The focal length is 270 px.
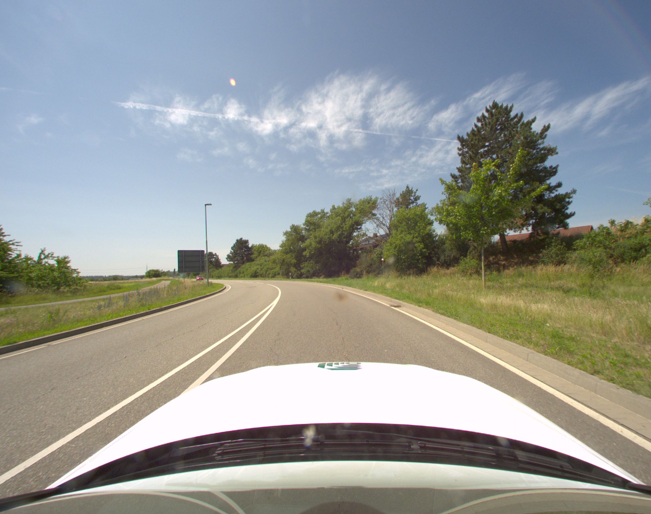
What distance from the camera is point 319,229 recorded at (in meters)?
40.8

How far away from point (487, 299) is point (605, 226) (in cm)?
1339

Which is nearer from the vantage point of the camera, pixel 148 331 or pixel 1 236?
pixel 148 331

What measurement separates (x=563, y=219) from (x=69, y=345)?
25.0 m

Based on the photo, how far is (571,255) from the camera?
1553cm

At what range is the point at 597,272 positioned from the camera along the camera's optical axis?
12.2m

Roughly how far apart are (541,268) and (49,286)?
1578 inches

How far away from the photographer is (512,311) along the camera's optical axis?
23.2ft

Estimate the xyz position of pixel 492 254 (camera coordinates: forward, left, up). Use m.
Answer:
(21.54, -13.95, 0.22)

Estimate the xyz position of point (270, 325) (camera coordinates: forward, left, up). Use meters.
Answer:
(7.01, 1.42, -1.76)

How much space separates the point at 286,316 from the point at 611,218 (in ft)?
65.1

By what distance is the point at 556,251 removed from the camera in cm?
1619

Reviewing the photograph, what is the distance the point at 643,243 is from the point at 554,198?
5251 millimetres

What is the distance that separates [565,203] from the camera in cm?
1706

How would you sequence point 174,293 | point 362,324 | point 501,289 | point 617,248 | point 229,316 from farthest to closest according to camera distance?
point 174,293 → point 617,248 → point 501,289 → point 229,316 → point 362,324

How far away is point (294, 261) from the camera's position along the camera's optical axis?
1795 inches

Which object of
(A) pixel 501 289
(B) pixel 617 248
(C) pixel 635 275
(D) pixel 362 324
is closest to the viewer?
(D) pixel 362 324

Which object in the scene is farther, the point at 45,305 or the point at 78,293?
the point at 78,293

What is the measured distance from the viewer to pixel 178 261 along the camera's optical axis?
1423 inches

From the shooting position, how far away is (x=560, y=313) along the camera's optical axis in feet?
19.0

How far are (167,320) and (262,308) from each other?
10.3 feet

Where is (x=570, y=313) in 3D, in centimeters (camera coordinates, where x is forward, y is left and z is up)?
(562, -540, -121)

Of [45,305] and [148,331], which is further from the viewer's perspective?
[45,305]
